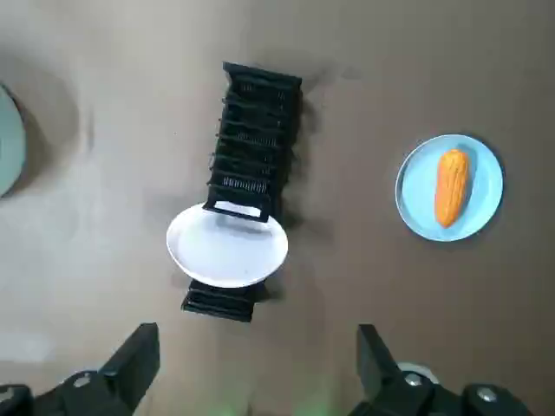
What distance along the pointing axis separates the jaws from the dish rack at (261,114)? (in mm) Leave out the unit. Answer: 414
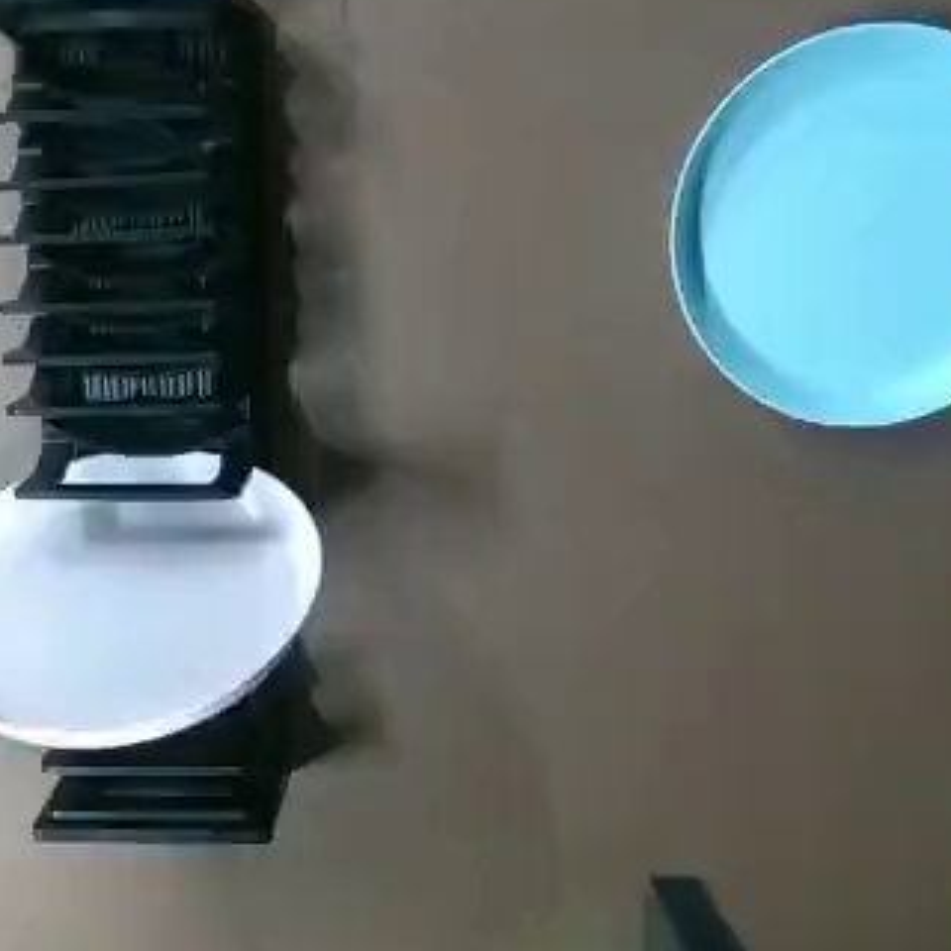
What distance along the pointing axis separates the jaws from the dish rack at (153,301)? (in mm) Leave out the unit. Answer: 398
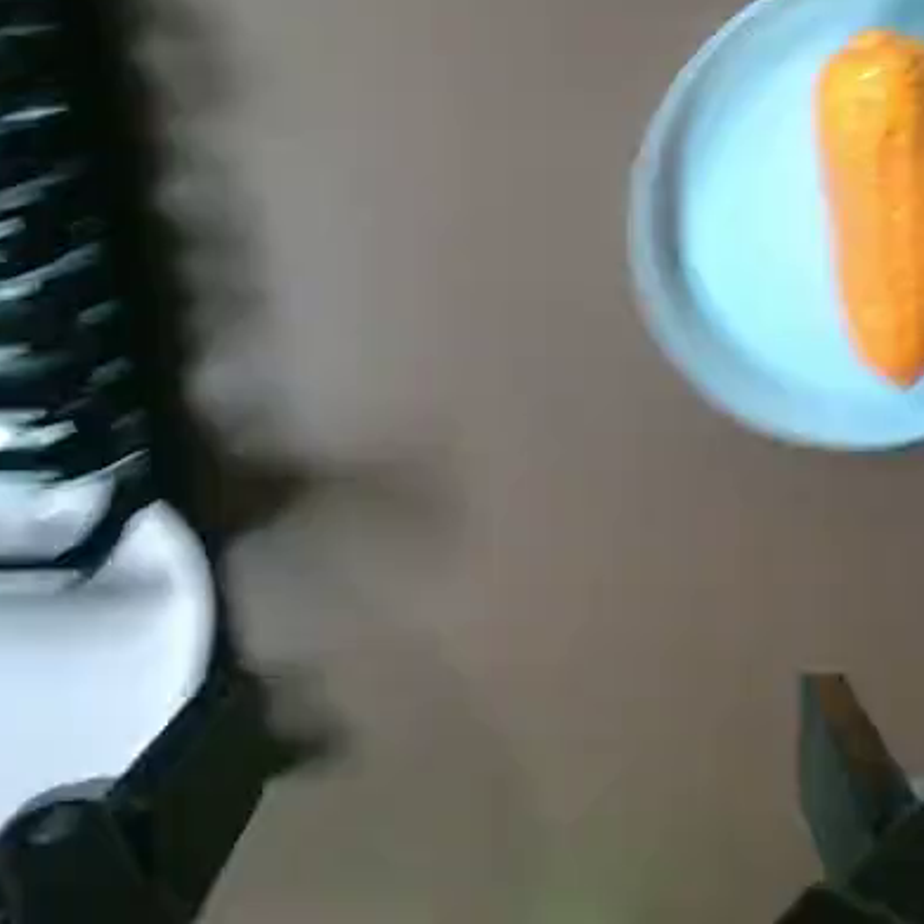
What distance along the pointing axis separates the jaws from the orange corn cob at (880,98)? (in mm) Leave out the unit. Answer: 163
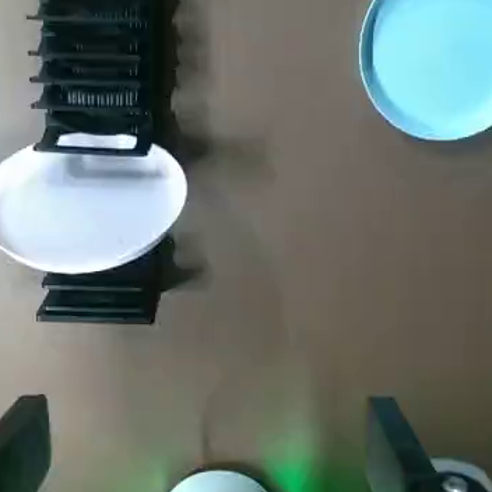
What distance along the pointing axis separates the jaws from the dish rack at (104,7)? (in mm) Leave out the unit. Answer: 373
